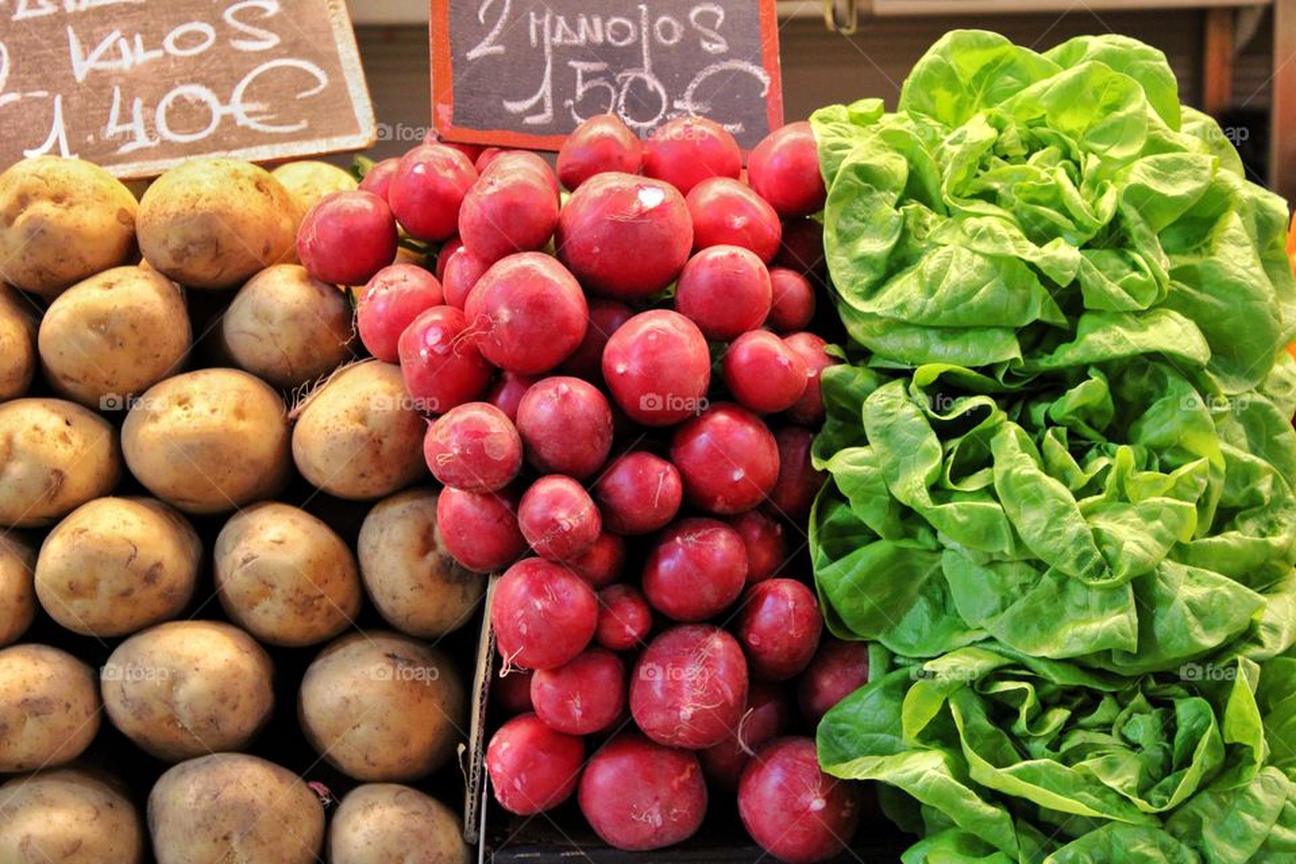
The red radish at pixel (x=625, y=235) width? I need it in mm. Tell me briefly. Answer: About 52 mm, judging by the image.
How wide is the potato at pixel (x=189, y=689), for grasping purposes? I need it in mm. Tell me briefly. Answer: Somewhere near 60 mm.
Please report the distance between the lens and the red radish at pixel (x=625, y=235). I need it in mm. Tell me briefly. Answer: About 714 mm from the camera.
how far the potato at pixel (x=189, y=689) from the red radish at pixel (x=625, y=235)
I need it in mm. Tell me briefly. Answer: Looks like 275 mm.
